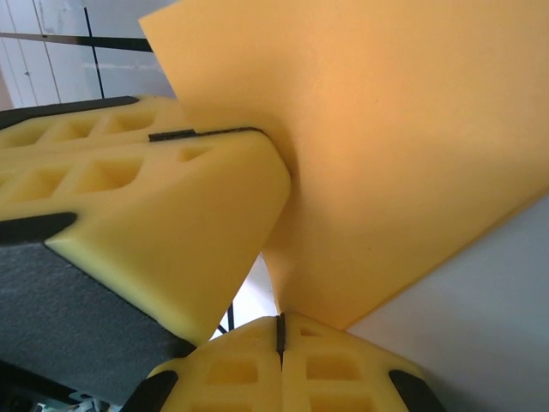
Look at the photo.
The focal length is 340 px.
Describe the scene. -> Two yellow gripper fingers with black parts are close to a flat orange-yellow sheet. A pale surface is at the lower right, and whitish panels with dark lines are at the upper left.
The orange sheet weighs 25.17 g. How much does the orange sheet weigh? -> The orange sheet weighs 25.17 g.
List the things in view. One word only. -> Gripper
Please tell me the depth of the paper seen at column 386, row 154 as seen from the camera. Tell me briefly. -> Roughly 5.7 cm.
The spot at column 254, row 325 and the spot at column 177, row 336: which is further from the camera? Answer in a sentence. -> I'd go with the spot at column 254, row 325.
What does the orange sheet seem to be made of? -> It seems to be made of paper or thin card.
